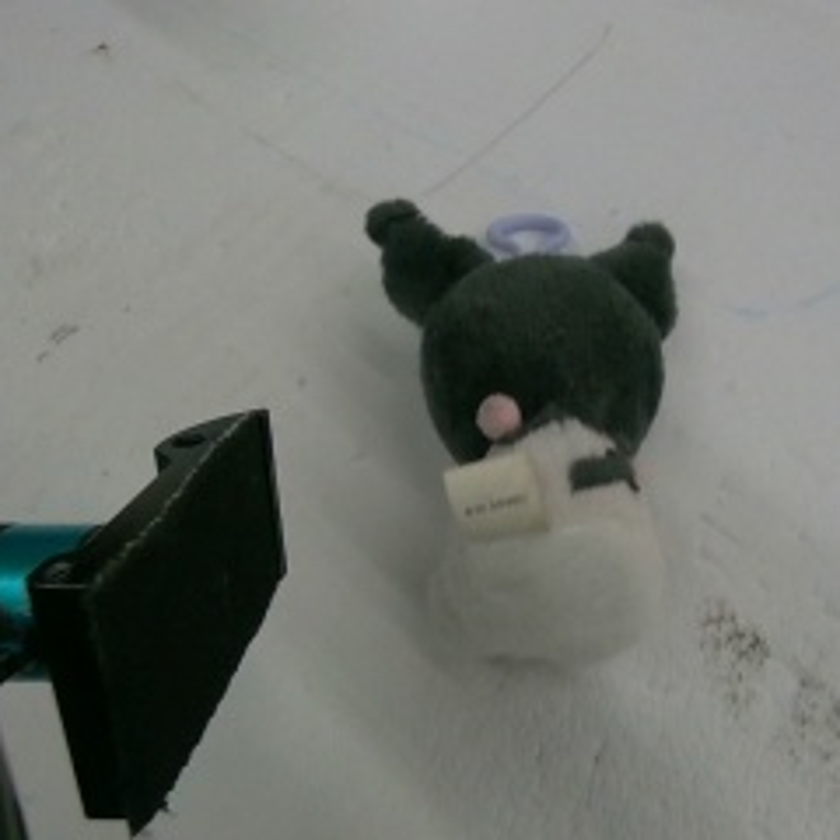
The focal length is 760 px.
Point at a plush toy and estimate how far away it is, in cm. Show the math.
Position in the image: (547, 323)
Edges: (505, 657), (521, 258)
Size in pixels = sqrt((521 - 505)^2 + (657 - 258)^2) = 399 px
True size: about 9.5 cm
Depth = focal length * true size / size in pixels = 760 * 9.5 / 399 = 18.1 cm
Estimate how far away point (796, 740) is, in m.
0.183
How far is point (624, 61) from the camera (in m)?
0.301
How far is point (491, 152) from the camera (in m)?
0.278
